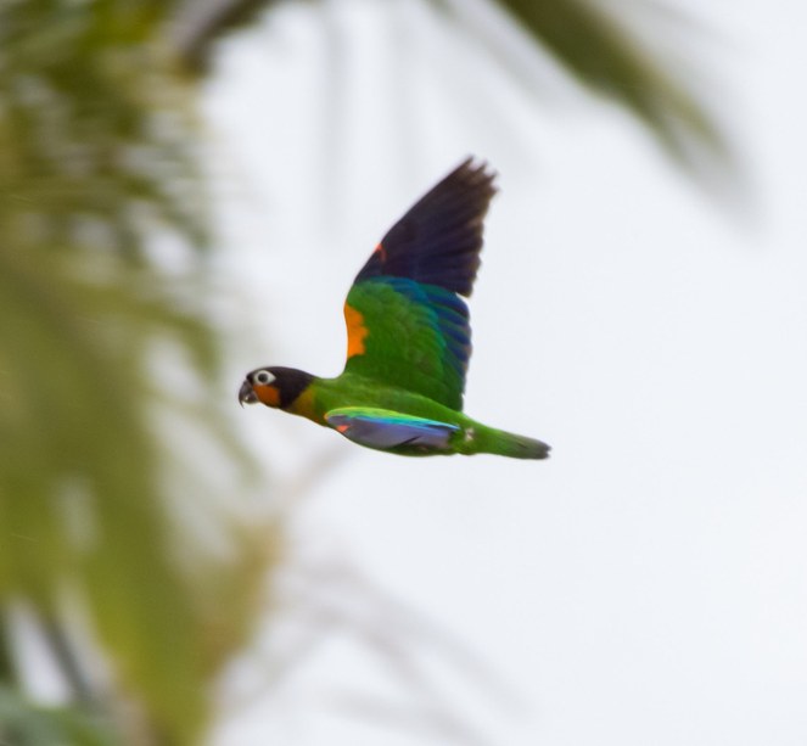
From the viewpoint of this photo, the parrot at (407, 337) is 1.74 meters away.
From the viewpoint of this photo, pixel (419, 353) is 1.70 meters away.
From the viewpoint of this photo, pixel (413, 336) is 1.74 meters away.
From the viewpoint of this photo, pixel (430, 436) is 1.41 meters away.
